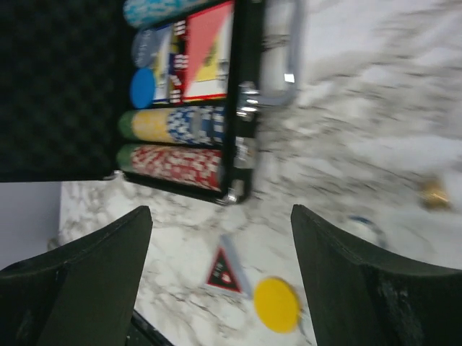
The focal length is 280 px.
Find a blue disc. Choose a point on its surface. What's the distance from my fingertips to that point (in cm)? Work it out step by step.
Where the fingertips would meet: at (221, 211), depth ≈ 14.9 cm
Blue disc: at (143, 81), depth ≈ 35.5 cm
Forward = object depth − fingertip depth = 35.5 − 14.9 = 20.6 cm
Right of the fingertips ≈ -10.7 cm
Down from the fingertips ≈ -13.7 cm
Straight-line distance = √(forward² + right² + down²) = √(20.6² + (-10.7)² + (-13.7)²) = 27.0 cm
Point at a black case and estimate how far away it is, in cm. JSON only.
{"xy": [69, 68], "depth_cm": 34.2}
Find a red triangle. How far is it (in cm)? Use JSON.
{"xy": [206, 23], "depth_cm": 28.6}
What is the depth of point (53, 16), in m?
0.322
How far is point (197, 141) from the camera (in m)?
0.284
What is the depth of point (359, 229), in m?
0.220
